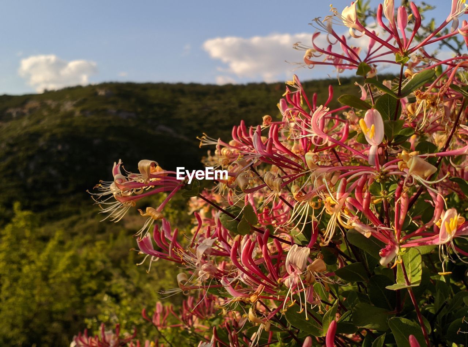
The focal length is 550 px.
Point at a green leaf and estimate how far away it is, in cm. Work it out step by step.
Position in the image: (411, 270)
Opposite edges: (400, 289), (418, 250)
Span in pixels = sqrt((418 - 400)^2 + (289 - 250)^2) = 43 px
True span: about 2.3 cm
Depth = focal length * true span / span in pixels = 550 * 2.3 / 43 = 29.4 cm
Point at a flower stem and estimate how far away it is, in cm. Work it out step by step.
Position in the image: (237, 219)
Opposite edges: (198, 195), (291, 243)
Span in pixels = sqrt((291 - 198)^2 + (243 - 195)^2) = 105 px
True span: about 6.7 cm
Depth = focal length * true span / span in pixels = 550 * 6.7 / 105 = 35.1 cm
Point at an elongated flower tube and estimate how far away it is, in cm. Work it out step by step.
Position in the image: (372, 132)
Opposite edges: (371, 108), (374, 164)
Span in pixels = sqrt((374 - 371)^2 + (164 - 108)^2) = 56 px
True span: about 2.9 cm
Depth = focal length * true span / span in pixels = 550 * 2.9 / 56 = 28.5 cm
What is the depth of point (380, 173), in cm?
30.3
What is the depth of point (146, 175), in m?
0.33
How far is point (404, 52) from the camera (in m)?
0.34
